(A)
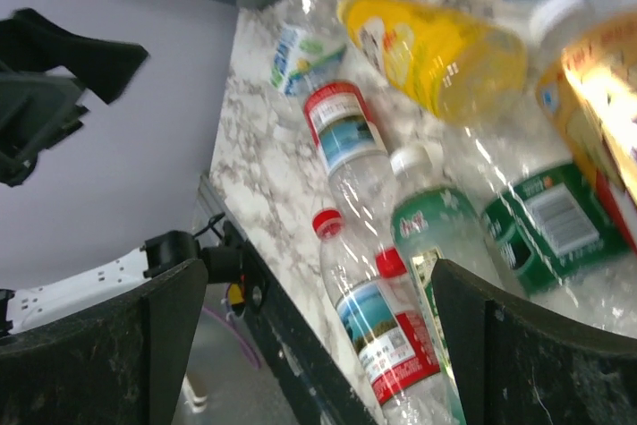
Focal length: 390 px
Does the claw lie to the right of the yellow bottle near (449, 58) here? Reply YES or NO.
NO
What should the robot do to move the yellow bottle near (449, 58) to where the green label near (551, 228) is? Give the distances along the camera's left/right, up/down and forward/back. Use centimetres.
4.0 to the right / 10.3 down / 4.0 back
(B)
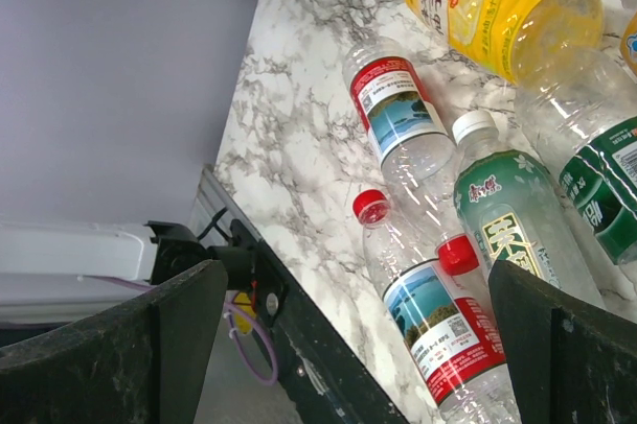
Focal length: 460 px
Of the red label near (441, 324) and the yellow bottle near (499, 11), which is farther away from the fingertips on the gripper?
yellow bottle
